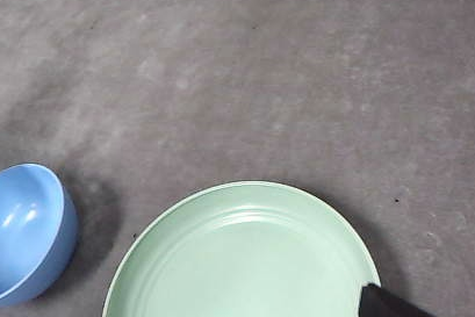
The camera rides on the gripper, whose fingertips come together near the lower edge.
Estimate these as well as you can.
> how much to nudge the hand left or right for the bowl @ (7, 235)
Use a full sentence.
Laterally, the bowl @ (7, 235) lies away from the gripper tips by 6.2 inches left.
> if the hand moves 10 inches straight ahead, does it still fall short of the bowl @ (7, 235)
Write 1 for yes and 0 for no.
1
